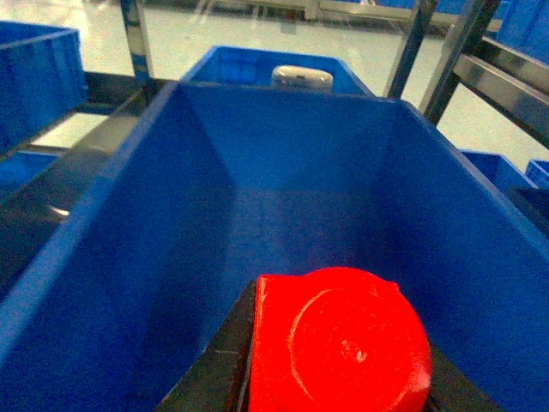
The spot at pixel x=73, y=94 lies at a distance from the red block near x=339, y=343 of about 39 in.
Looking through the camera, the spot at pixel x=73, y=94 is about 33 in away.
The spot at pixel x=429, y=349 lies at roughly 3 in from the camera.
Between the spot at pixel x=475, y=87 and the spot at pixel x=289, y=304, the lens is nearest to the spot at pixel x=289, y=304.
The estimated depth of the spot at pixel x=504, y=107 from the camera is 25 in.
The camera sees the spot at pixel x=260, y=301 at a depth of 3 in.
The spot at pixel x=127, y=98 lies at roughly 36 in from the camera.
distance from the spot at pixel x=260, y=301 to the spot at pixel x=127, y=98 is roughly 39 in
